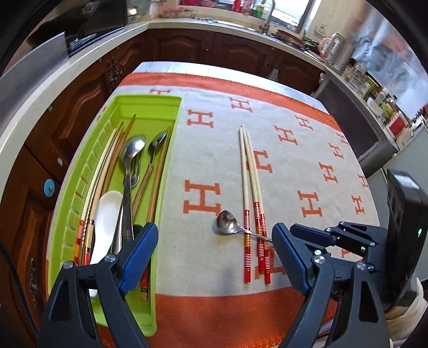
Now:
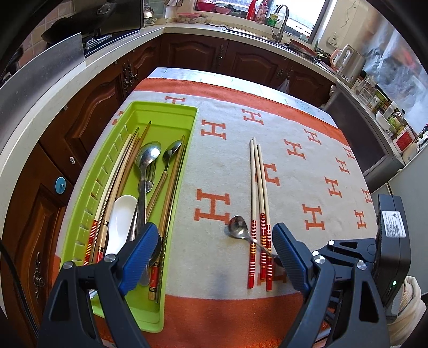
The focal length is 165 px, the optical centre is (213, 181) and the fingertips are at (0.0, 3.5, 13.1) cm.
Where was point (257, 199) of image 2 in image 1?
[249, 187]
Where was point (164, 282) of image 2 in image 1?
[153, 281]
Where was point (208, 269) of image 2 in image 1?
[202, 265]
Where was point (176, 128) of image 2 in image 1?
[161, 119]
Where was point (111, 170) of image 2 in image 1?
[96, 167]
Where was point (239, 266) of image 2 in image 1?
[234, 260]
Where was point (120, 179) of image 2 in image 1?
[105, 175]
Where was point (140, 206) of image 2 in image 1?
[125, 201]
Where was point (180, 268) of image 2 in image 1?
[171, 265]
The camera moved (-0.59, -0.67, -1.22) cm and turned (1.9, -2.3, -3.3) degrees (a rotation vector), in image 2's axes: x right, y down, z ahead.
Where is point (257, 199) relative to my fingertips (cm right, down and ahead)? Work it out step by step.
Match in image 1: (249, 187)
Lens distortion: small
Corrected for the turn = (249, 187) rotated by (-1.9, 2.3, 3.3) degrees = (256, 195)
Parallax in y = 195 - 199 = -4 px, too small to triangulate
Depth ≈ 23.6 cm
Right of the camera ≈ 6.5 cm
Down from the camera ≈ 2.6 cm
Offset = (right, down, depth) - fingertips = (6.5, 2.6, 23.6) - (0.0, 3.5, 13.1) = (6.5, -0.9, 10.5) cm
Would closing now pinch that exact spot? no
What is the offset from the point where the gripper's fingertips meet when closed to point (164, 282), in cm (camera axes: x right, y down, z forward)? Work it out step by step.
Match in image 1: (153, 281)
Lens distortion: too large to triangulate
Depth ≈ 12.0 cm
Right of the camera ≈ -4.3 cm
Down from the camera ≈ 8.8 cm
Offset = (right, down, depth) - fingertips = (-4.3, 8.8, 12.0) - (0.0, 3.5, 13.1) = (-4.3, 5.3, -1.1) cm
Would closing now pinch that exact spot? no
